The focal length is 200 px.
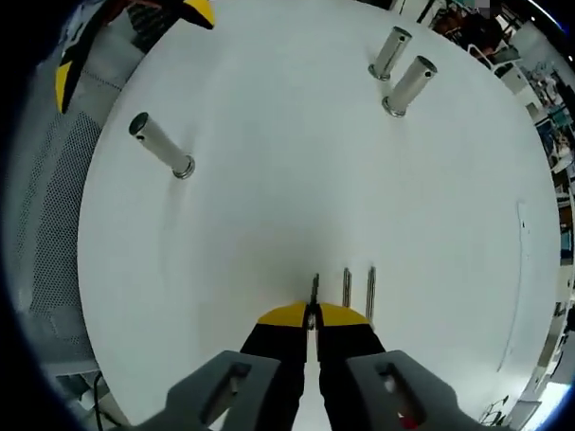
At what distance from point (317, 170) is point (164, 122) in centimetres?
14.4

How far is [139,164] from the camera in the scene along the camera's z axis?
135 mm

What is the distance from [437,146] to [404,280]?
0.137m

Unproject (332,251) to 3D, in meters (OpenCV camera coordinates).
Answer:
(0.030, 0.024, 0.131)

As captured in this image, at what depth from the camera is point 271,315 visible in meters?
0.093

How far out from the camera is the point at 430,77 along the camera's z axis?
0.099 metres

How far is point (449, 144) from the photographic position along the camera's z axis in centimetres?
15.5

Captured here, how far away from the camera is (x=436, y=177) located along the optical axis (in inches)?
5.73

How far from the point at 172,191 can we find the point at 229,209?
0.049m

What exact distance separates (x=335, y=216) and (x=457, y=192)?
0.444 ft

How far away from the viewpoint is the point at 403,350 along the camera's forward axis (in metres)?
0.119

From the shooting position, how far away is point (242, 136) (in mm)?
142

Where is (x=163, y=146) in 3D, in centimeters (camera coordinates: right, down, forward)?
(-7.9, -4.3, 10.4)

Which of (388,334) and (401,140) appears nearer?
(388,334)

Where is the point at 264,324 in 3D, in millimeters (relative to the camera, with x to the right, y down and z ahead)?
(-12, 52, 86)

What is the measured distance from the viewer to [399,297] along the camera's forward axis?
0.416ft

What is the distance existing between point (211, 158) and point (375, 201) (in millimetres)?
126

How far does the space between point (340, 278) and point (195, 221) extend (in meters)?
0.107

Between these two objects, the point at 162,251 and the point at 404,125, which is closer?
the point at 162,251

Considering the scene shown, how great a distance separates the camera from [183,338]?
0.114 m
